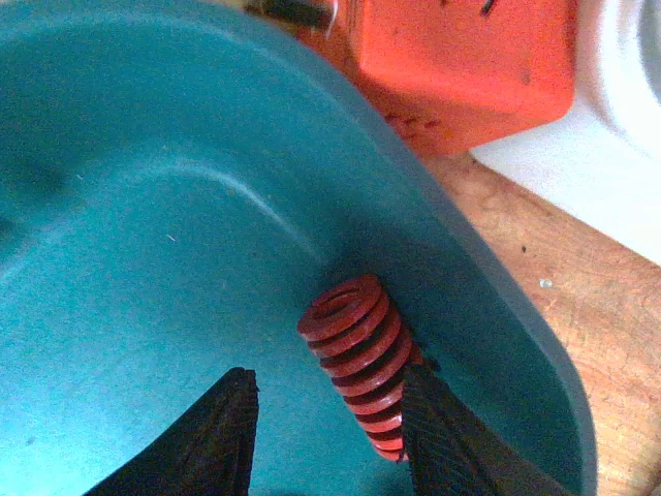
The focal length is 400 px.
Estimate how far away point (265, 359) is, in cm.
13.2
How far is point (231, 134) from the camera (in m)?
0.11
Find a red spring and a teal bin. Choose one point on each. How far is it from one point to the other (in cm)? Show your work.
Red spring: pixel (352, 328), depth ≈ 11.5 cm
Teal bin: pixel (198, 178), depth ≈ 12.3 cm
Gap across the image ≈ 6.4 cm
Depth gap = 12.3 − 11.5 = 0.8 cm
Distance = √(gap across the image² + depth gap²) = √(6.4² + 0.8²) = 6.4 cm
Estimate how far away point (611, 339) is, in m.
0.19
